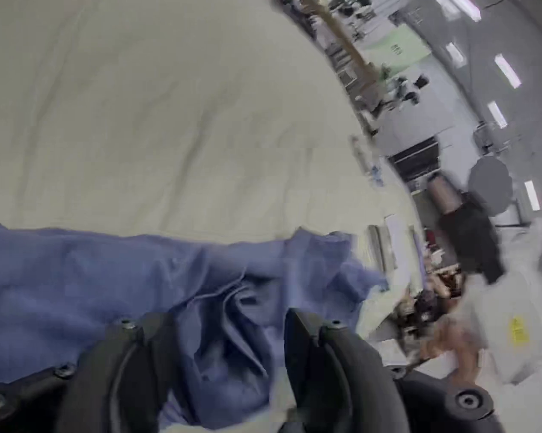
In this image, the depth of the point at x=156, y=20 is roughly 22 centimetres.
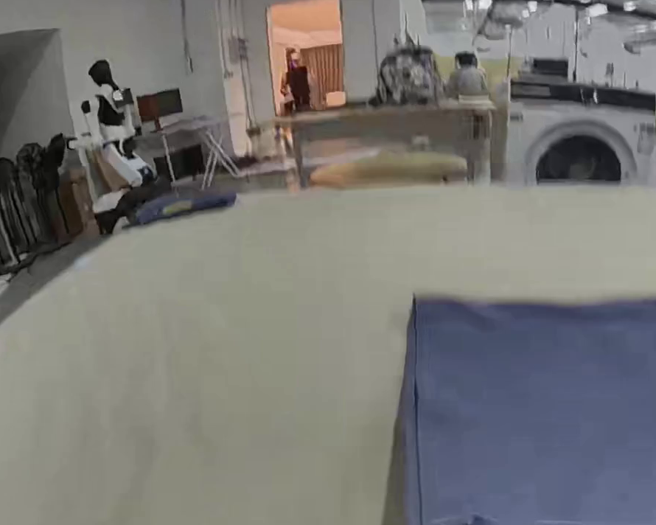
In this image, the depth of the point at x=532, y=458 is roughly 25 centimetres.
